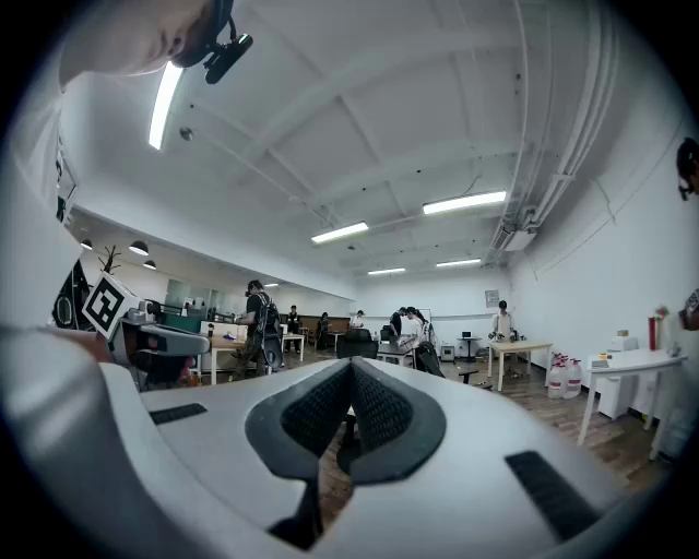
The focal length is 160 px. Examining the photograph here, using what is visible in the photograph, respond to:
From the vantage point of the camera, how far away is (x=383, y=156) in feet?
7.779

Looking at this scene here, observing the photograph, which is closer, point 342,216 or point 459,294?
point 342,216

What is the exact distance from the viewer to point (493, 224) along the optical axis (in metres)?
3.315

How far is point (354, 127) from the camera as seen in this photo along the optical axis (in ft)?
6.476

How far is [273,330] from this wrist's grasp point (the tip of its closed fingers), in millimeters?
2489

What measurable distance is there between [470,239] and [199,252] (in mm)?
6562

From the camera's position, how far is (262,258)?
3681mm

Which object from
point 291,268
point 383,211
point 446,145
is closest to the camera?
point 446,145

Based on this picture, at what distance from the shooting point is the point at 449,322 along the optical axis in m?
5.112

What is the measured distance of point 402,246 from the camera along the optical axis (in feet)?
16.229

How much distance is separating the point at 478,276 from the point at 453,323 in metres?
1.878

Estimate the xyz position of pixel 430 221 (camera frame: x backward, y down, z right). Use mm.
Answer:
(-3443, -1285, 1818)

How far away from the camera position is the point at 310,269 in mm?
5088

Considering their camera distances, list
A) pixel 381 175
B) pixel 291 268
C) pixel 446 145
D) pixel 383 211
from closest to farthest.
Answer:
pixel 446 145
pixel 381 175
pixel 383 211
pixel 291 268

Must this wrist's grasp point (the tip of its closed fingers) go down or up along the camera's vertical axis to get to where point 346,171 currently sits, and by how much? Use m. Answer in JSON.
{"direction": "up", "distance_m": 2.016}

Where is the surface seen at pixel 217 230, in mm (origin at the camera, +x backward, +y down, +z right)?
(-2779, -954, -2731)

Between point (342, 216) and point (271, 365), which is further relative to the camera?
point (342, 216)

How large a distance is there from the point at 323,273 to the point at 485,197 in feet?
15.875

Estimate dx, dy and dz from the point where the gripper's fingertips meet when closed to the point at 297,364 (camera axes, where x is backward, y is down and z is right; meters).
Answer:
(-4.080, 2.378, -1.489)

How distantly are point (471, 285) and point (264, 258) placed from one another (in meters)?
6.458

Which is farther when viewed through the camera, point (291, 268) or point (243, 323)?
point (291, 268)

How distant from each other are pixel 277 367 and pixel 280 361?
3.39 inches

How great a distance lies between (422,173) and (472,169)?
931 millimetres

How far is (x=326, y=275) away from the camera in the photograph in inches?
223.93

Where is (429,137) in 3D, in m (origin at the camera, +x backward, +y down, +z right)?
(-1.907, -2.129, 1.191)

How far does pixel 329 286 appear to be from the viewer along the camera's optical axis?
19.040ft

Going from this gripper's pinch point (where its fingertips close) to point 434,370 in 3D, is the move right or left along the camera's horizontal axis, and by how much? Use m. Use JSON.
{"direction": "right", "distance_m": 0.901}
